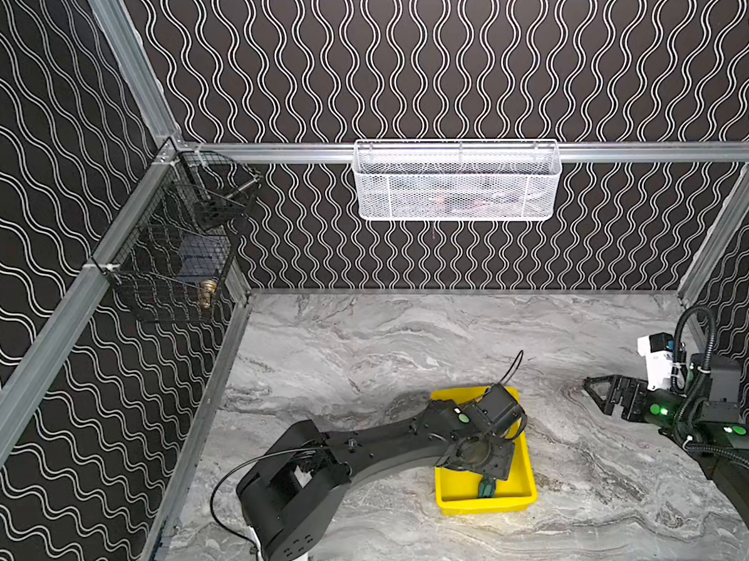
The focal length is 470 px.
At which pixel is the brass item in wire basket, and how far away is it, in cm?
(205, 292), 83.6 cm
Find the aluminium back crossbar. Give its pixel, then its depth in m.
(186, 151), 0.929 m
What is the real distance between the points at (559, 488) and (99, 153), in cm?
99.2
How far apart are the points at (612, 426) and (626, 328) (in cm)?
30.0
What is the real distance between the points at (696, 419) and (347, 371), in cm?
71.9
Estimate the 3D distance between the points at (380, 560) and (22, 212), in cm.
73.9
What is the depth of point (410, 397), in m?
1.029
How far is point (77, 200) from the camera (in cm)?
70.4
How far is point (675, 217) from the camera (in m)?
1.099
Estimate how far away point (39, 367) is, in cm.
59.9
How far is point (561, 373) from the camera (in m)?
1.072
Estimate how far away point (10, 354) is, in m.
0.588
